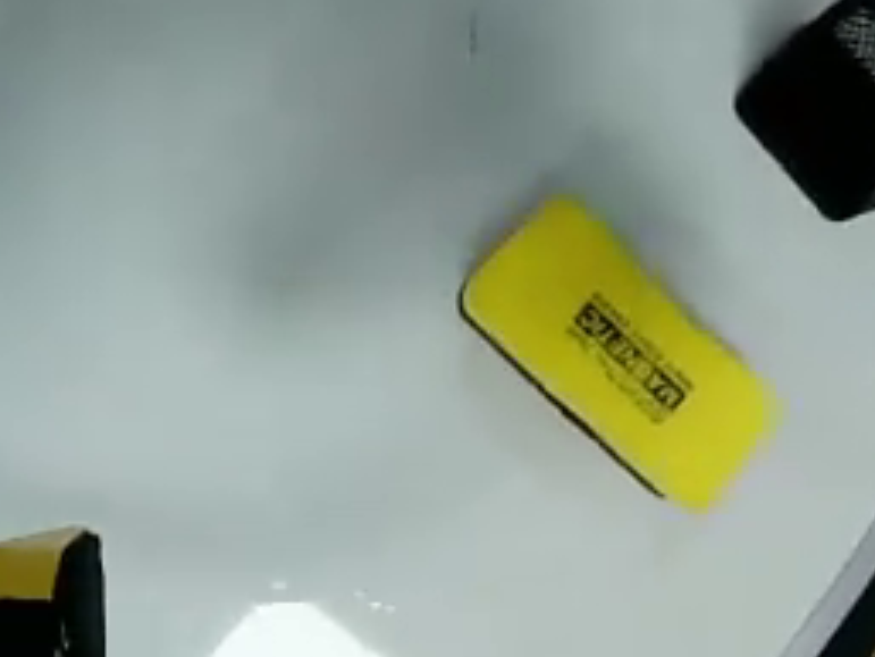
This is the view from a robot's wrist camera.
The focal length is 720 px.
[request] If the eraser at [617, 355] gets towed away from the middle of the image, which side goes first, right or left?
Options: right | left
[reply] right
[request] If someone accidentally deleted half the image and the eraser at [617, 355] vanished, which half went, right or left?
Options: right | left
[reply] right
